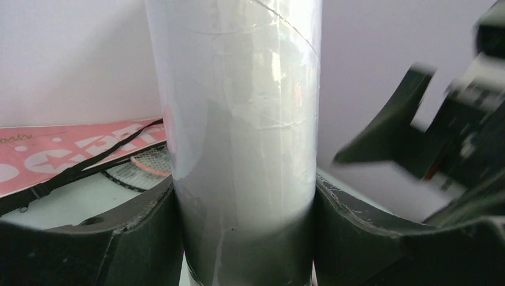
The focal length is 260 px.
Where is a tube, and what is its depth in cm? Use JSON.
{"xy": [238, 137], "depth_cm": 7.7}
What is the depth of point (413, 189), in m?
0.745
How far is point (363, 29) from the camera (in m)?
0.755
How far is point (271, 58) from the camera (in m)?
0.072
